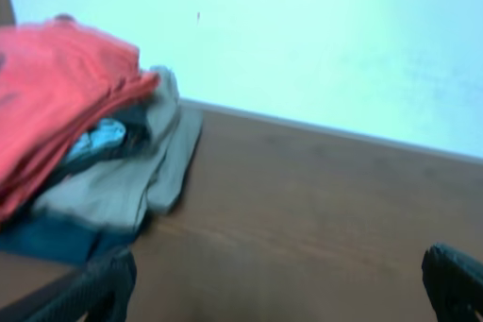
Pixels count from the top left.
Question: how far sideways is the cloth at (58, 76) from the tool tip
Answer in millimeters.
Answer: left by 221

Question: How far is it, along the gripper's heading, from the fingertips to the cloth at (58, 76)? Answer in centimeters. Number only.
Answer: 23.3

